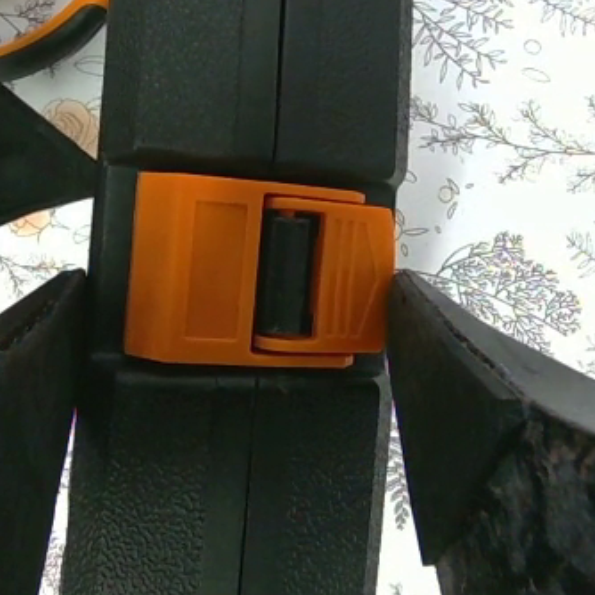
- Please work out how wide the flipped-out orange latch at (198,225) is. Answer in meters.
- About 0.034 meters
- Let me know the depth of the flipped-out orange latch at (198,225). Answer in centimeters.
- About 12.6 centimeters
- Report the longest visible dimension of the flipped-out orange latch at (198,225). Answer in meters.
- About 0.051 meters
